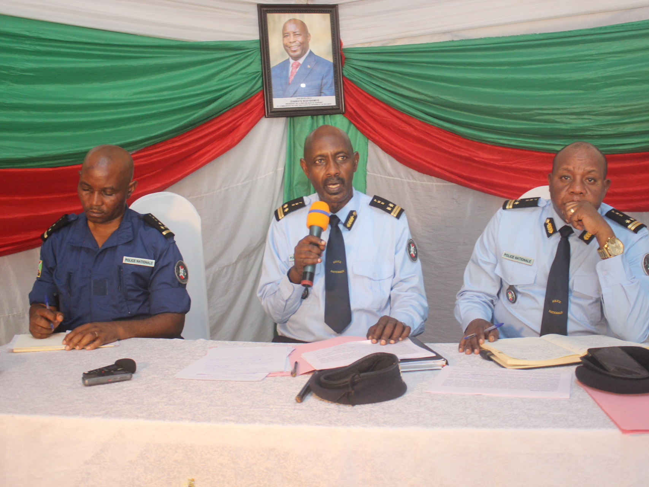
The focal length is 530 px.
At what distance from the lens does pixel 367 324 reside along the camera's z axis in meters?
2.43

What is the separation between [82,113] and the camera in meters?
2.86

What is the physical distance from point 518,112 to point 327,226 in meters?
1.45

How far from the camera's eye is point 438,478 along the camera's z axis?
44.8 inches

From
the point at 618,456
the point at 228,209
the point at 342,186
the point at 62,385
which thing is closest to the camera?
the point at 618,456

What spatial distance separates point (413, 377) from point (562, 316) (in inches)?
37.3

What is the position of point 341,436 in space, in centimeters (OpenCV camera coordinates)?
(4, 43, 117)

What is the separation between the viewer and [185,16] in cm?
308

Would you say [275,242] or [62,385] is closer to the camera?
[62,385]

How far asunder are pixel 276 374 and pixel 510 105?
216 centimetres

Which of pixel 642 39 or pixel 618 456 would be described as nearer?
pixel 618 456

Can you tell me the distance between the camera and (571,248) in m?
2.20

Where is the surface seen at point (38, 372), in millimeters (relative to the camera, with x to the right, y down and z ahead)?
(-866, 391, 1608)

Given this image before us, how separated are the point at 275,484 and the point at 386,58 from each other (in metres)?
2.62

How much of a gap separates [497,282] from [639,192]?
1041mm

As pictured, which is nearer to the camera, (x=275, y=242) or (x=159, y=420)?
(x=159, y=420)

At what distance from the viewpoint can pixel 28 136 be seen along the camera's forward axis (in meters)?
2.74

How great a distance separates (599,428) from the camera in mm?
1125

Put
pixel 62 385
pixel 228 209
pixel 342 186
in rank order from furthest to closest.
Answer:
pixel 228 209
pixel 342 186
pixel 62 385

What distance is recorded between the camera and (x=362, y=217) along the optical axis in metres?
2.57

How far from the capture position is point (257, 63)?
10.6ft

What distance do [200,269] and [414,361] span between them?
1.46 meters

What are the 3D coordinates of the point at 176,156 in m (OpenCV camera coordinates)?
(-0.86, -0.51, 3.09)
